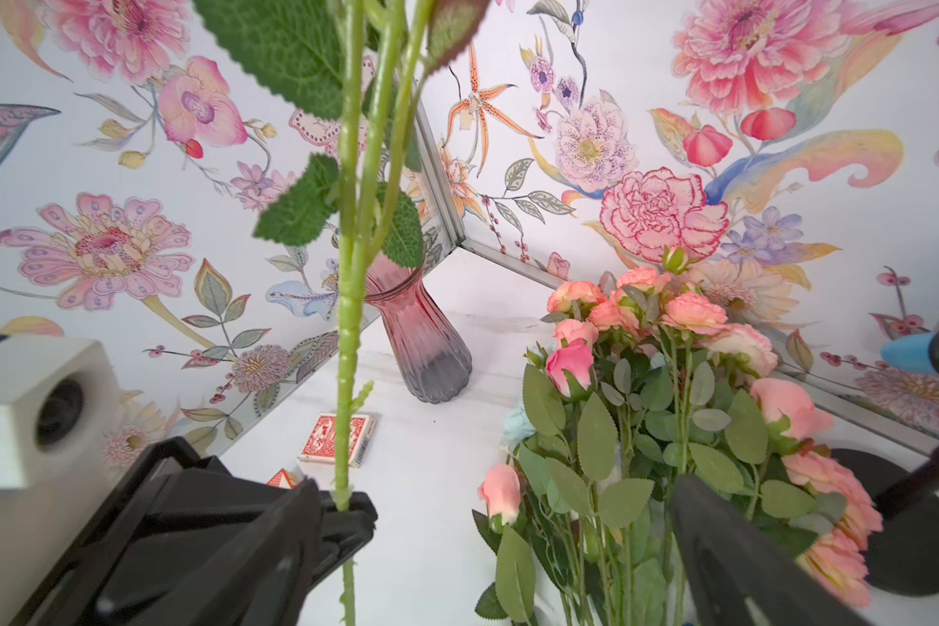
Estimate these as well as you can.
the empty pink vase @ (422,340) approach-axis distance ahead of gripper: 32 cm
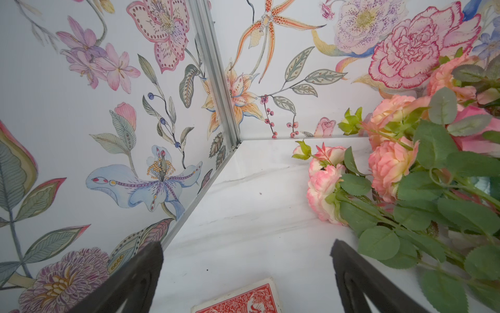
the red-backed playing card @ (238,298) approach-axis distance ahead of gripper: 3 cm
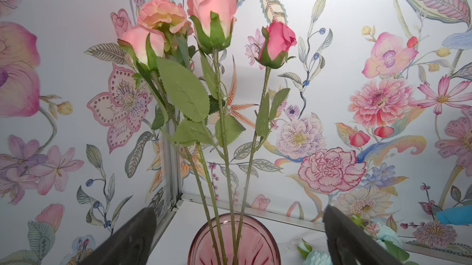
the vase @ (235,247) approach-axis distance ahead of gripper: 6 cm
